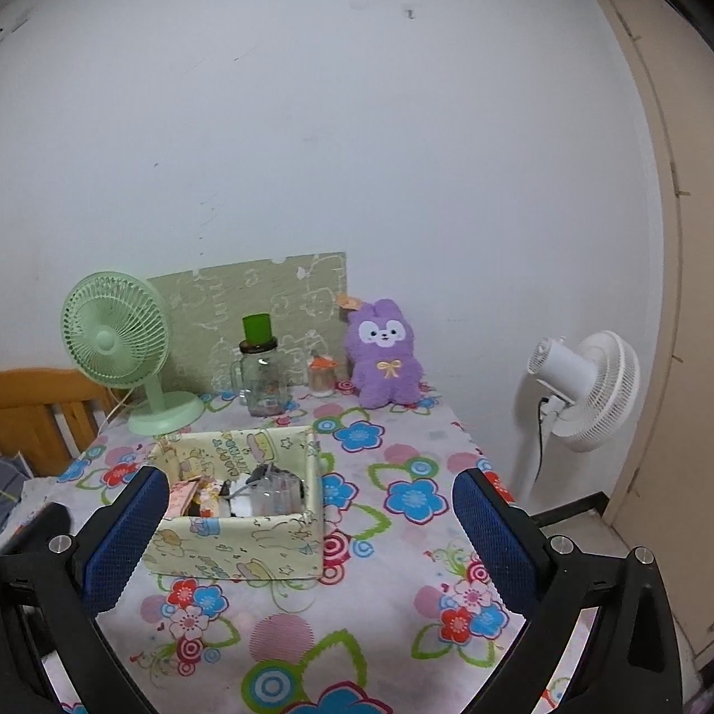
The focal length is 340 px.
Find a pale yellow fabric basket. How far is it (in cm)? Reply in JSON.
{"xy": [235, 551], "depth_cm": 28.0}
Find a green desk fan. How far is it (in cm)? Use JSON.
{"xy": [124, 353], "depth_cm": 51.6}
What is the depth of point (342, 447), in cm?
52.4
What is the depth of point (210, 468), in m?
0.417
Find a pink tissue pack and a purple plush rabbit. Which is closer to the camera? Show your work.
Pink tissue pack: at (180, 495), depth ≈ 35.1 cm
Purple plush rabbit: at (385, 353), depth ≈ 62.7 cm
Depths: 35.1 < 62.7
Answer: pink tissue pack
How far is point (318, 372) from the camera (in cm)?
67.4
